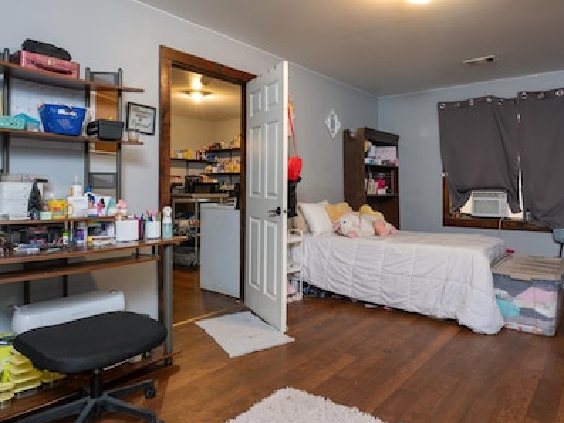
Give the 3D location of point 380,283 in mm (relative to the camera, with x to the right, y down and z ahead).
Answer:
(912, 647, 3452)

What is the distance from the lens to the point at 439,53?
11.6 ft

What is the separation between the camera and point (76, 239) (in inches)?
91.8

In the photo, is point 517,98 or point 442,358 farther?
point 517,98

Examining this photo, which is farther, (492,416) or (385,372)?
(385,372)

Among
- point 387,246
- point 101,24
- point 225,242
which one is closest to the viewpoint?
point 101,24

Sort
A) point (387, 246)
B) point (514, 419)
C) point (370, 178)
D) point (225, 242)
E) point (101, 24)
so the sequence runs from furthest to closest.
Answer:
point (370, 178) > point (225, 242) > point (387, 246) > point (101, 24) > point (514, 419)

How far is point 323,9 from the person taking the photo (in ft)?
9.10

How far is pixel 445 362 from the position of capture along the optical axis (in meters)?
2.39

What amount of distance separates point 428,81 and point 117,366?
14.2 feet

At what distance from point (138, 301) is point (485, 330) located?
2.58 metres

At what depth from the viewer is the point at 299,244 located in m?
4.03

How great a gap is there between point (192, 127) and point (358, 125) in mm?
3432

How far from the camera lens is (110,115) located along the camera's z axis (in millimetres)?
2759

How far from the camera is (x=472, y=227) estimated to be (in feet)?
15.3

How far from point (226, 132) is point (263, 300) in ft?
15.7

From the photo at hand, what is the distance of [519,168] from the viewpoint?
4.22m

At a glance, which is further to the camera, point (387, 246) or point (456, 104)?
point (456, 104)

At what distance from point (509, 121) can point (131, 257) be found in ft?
13.8

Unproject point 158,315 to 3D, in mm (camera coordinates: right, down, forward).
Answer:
(-899, 774, 3096)

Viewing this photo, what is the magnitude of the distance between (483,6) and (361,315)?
2655mm

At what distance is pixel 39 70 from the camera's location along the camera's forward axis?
2255mm

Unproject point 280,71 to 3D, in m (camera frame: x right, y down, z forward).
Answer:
(0.00, -1.07, 2.88)
